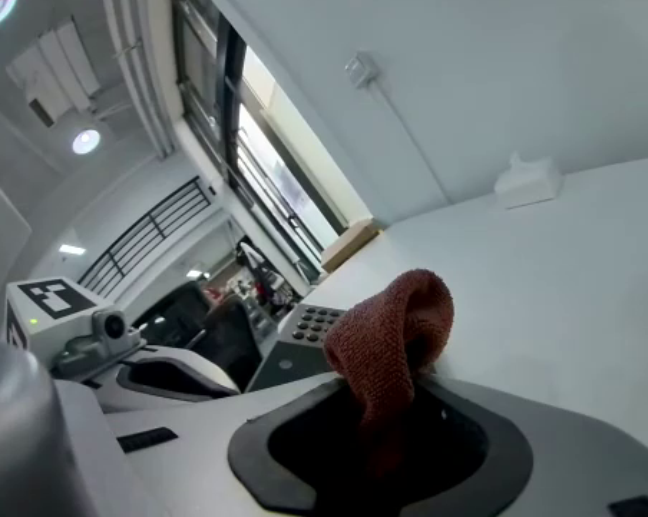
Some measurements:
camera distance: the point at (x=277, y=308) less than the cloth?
No.

